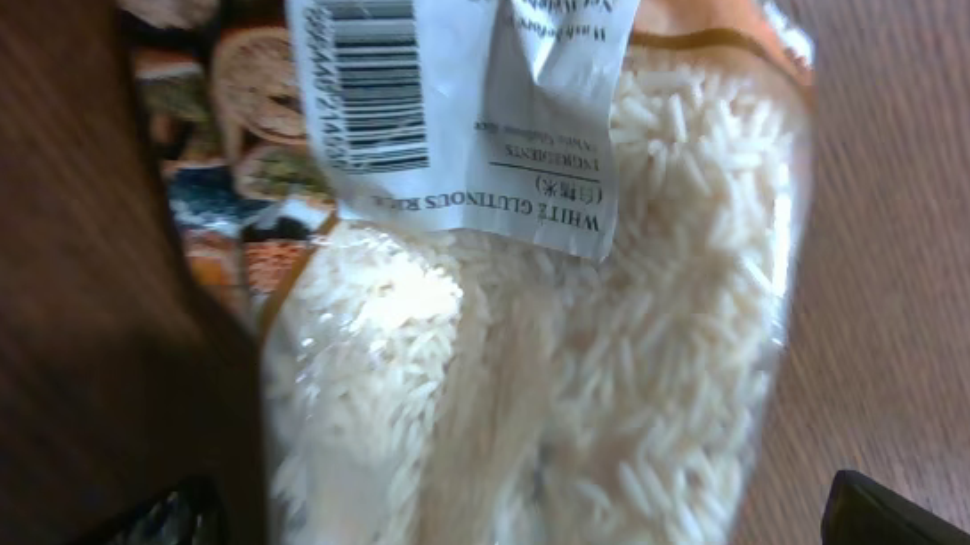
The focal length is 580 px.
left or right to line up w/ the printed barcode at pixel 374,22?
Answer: For the printed barcode at pixel 374,22, it's left.
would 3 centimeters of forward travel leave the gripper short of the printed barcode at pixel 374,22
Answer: no
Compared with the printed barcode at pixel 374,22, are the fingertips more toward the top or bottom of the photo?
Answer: The fingertips are closer to the bottom edge than the printed barcode at pixel 374,22.
